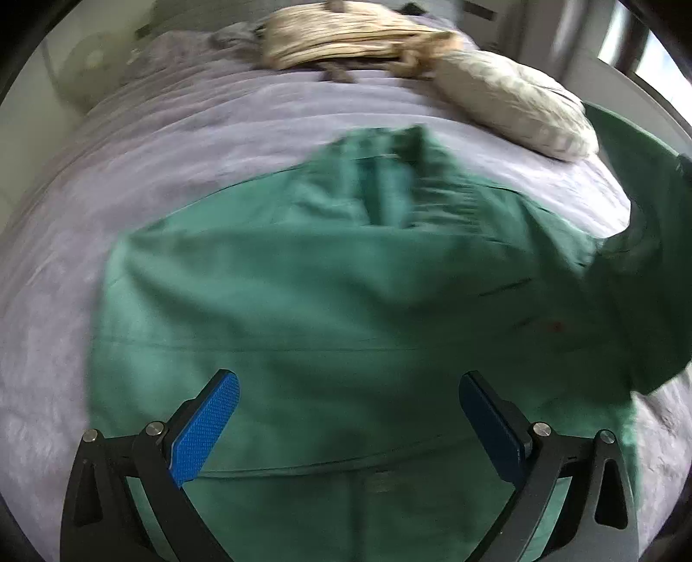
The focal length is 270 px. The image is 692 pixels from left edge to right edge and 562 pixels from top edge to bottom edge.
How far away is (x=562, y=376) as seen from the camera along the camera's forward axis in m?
0.16

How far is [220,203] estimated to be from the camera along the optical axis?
215 mm

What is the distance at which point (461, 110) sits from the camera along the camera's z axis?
1.107 feet

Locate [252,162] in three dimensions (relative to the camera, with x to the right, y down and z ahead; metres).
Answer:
(-0.102, -0.142, 0.249)

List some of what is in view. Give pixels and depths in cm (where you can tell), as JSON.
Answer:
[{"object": "cream pillow", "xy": [510, 103], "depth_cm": 27.8}, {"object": "lilac bedspread", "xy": [172, 143], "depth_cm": 28.2}, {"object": "beige bundled blanket", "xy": [346, 34]}, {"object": "large green work shirt", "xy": [346, 302], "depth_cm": 17.9}]

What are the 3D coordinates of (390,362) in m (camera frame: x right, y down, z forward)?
(0.027, 0.042, 0.163)

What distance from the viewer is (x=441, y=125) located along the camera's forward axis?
319 mm

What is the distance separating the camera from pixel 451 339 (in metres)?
0.17

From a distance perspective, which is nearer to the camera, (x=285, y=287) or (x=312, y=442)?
(x=312, y=442)

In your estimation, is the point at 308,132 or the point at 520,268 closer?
the point at 520,268

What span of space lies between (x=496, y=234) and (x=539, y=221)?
76 mm

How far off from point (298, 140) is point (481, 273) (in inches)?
9.61

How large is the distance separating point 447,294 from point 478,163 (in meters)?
0.20

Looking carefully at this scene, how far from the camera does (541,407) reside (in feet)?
0.50

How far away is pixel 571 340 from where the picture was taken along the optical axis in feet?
0.56

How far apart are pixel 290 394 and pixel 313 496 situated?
67 mm

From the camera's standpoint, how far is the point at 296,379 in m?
0.16

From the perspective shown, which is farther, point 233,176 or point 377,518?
point 233,176
